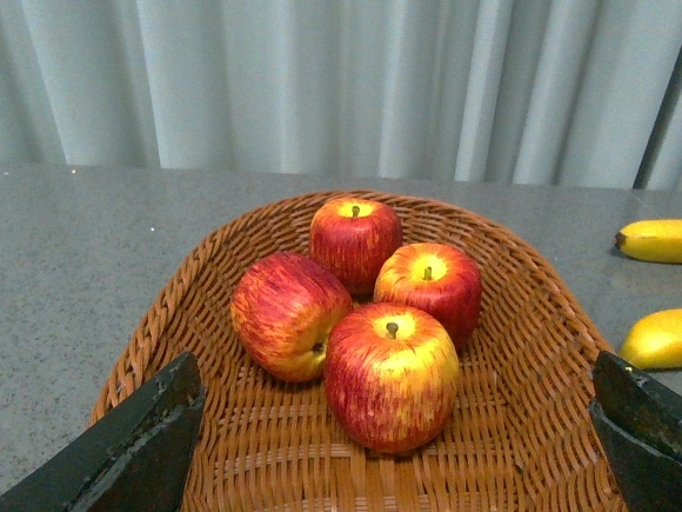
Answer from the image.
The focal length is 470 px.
Please determine how far apart the brown wicker basket located at (523, 443) and pixel (268, 46) are. Use metres. Somewhere around 0.519 meters.
farther from camera: the brown wicker basket located at (523, 443) or pixel (71, 99)? Pixel (71, 99), I'd say.
What's the camera's distance to pixel (500, 471)? Use metres. Maybe 0.237 meters.
Please report the distance between the lens and pixel (593, 41). Use metres. 0.580 meters, roughly.
Estimate the camera's range to pixel (268, 46). Use metres. Approximately 0.576 meters.
does pixel (323, 251) sit closer to the lens than pixel (501, 212) does
True or false? True.
Estimate the distance from the camera to pixel (211, 186). Use metres. 0.606 meters, roughly.
If I drew a straight line from pixel (593, 41) to pixel (71, 99), how long would it be? Use metres. Looks like 0.671 meters.
